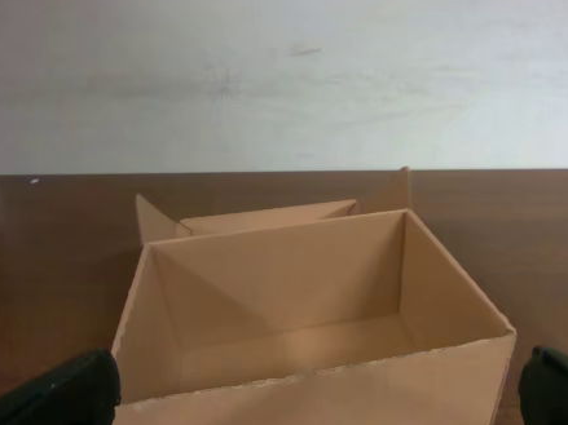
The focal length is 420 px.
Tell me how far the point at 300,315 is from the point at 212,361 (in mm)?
76

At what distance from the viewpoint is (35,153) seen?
70.3 cm

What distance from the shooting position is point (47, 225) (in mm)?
555

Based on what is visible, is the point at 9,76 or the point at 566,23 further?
the point at 9,76

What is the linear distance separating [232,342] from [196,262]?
8.0 centimetres

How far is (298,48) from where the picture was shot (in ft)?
1.86

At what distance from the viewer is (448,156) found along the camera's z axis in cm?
60.4

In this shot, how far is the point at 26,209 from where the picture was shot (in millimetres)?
601

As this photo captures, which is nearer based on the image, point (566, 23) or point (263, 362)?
point (263, 362)

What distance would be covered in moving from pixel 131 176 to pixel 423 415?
1.941 ft

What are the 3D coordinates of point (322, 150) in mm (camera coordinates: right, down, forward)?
(59, -93, 629)

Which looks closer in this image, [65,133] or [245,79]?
[245,79]

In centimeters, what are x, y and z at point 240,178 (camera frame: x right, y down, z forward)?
(-6.4, -5.0, 64.0)

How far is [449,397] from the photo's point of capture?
20.2cm

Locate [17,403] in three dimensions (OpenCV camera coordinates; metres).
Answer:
(-0.042, 0.031, 0.071)

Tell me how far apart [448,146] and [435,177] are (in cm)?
5.2

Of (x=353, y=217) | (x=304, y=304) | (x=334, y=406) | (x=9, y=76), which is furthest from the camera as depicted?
(x=9, y=76)

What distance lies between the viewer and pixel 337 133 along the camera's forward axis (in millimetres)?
614

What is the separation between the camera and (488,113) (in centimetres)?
56.6

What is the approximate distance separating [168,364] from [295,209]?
0.678 ft

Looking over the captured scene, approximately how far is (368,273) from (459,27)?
15.10 inches

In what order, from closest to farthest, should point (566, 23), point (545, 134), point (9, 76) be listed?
point (566, 23) → point (545, 134) → point (9, 76)

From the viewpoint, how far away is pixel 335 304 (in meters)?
0.34
